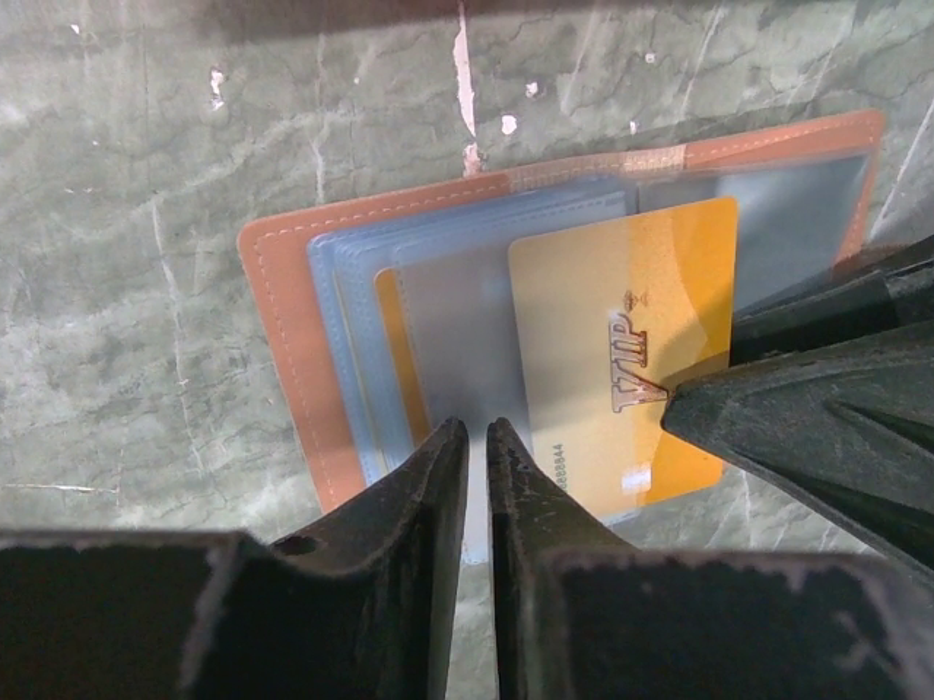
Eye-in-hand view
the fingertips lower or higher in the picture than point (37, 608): higher
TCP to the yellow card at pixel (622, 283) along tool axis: 2.4 centimeters
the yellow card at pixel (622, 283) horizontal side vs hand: right
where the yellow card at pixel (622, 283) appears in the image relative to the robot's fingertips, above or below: above
